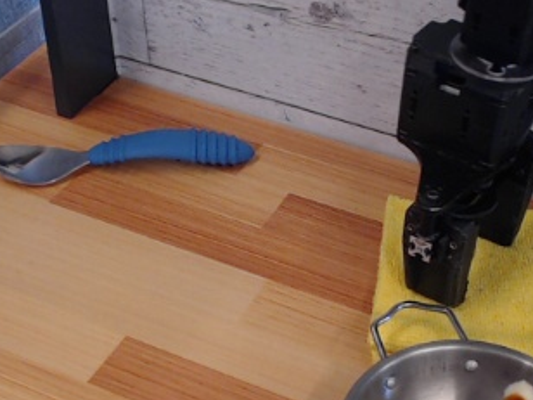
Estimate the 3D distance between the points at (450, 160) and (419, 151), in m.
0.014
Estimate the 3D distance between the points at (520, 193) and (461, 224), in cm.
6.6
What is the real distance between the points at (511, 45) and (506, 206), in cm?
10.7
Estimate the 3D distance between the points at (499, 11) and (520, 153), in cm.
9.4
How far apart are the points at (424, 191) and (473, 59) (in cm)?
5.5
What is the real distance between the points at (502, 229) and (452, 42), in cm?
10.9
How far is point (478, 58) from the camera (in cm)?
41.4
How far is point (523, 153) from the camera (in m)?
0.477
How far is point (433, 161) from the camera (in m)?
0.439
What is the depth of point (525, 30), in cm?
39.6
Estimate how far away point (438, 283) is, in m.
0.464
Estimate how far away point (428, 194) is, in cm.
42.1
